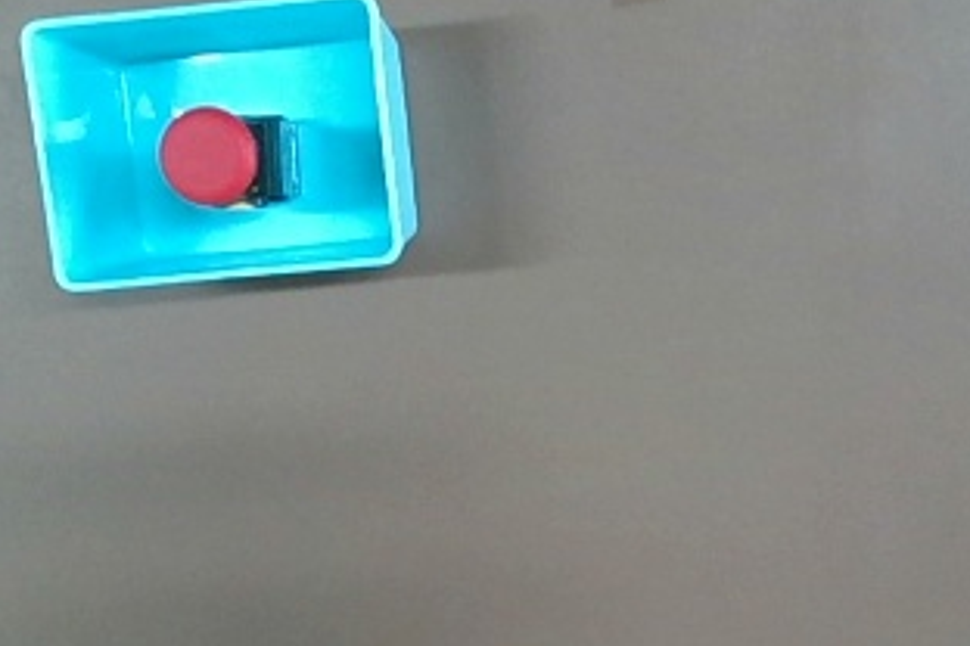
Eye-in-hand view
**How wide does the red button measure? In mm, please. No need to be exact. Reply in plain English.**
Probably around 38 mm.

